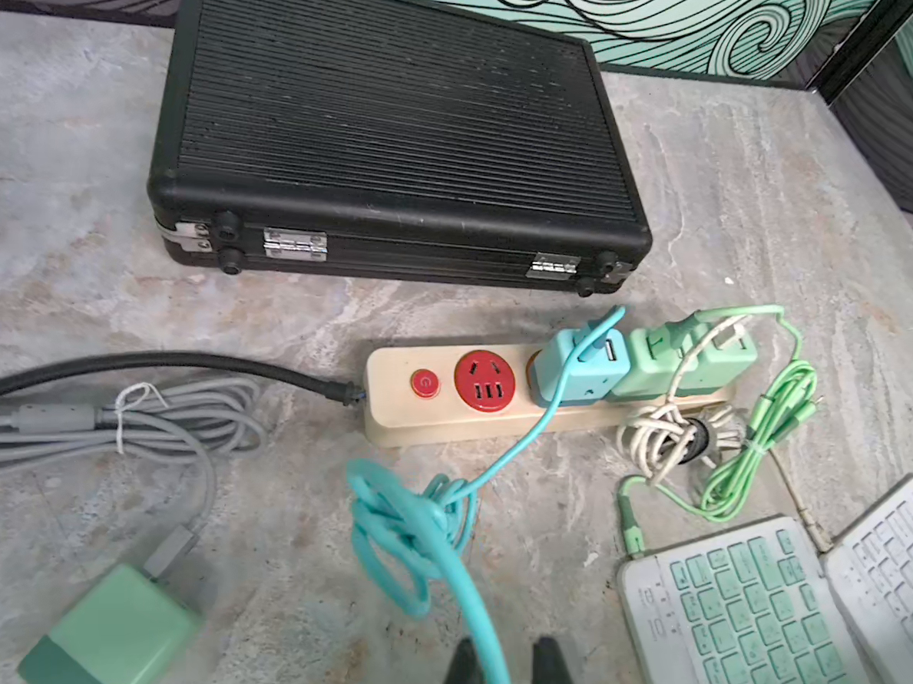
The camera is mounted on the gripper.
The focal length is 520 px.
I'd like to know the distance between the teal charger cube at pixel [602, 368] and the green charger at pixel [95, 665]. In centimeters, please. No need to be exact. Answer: about 24 cm
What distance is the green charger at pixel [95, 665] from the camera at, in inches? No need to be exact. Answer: about 8 in
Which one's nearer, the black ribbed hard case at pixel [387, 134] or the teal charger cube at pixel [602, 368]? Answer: the teal charger cube
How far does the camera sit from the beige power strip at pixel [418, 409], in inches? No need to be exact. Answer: about 11 in
